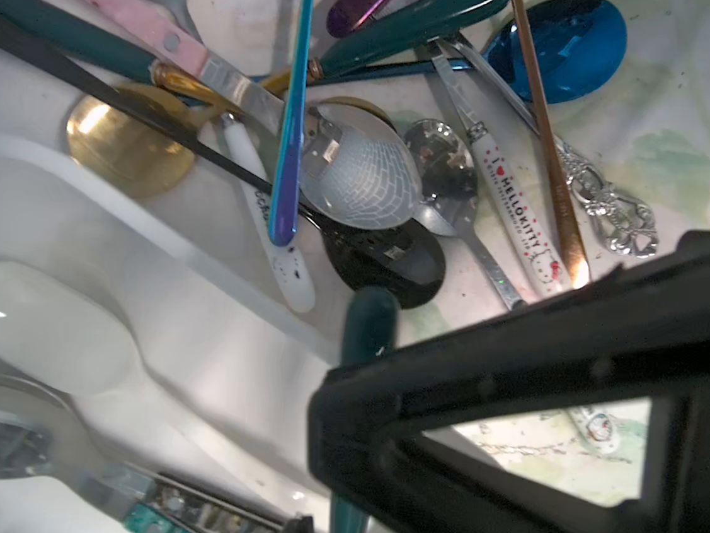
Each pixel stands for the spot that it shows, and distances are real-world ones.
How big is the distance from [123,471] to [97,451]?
13mm

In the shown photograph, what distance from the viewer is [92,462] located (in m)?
0.185

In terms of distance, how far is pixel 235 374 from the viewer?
191 millimetres

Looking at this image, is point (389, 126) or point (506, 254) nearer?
point (389, 126)

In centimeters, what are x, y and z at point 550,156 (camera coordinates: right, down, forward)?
(8.8, -4.6, 18.7)

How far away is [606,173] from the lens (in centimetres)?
19.8

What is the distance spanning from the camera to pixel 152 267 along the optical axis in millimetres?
184

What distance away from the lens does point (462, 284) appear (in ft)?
0.648

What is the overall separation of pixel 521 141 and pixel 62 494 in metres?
0.252

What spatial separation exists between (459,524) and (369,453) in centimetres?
1.9

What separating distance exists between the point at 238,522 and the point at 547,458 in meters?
0.152

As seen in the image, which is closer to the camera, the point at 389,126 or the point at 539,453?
the point at 389,126

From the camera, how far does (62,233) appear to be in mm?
180

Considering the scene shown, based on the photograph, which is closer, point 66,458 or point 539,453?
point 66,458

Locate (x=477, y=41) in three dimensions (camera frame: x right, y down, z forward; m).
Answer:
(0.054, -0.092, 0.187)

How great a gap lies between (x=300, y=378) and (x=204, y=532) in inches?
3.14

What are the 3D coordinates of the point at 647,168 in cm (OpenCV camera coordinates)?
(14.2, -4.4, 19.9)

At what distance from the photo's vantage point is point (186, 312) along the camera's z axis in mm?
187

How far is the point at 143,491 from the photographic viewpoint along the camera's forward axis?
188 mm

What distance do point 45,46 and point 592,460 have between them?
29.9cm

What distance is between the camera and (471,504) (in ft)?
0.241
